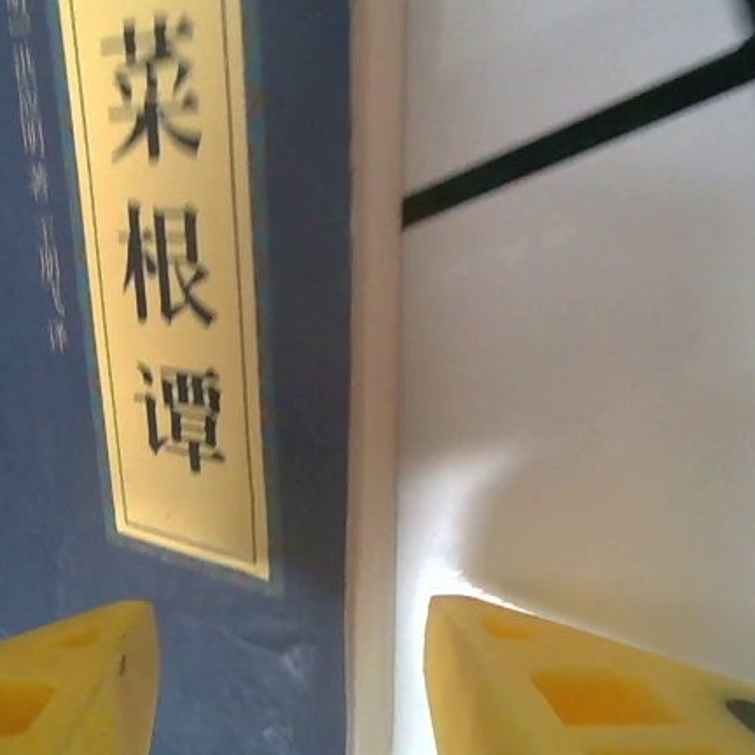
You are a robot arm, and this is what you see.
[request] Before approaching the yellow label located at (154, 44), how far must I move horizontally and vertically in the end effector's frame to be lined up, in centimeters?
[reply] 1.8 centimeters to the left / 7.1 centimeters up
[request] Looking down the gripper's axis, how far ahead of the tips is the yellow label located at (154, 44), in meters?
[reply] roughly 0.030 meters
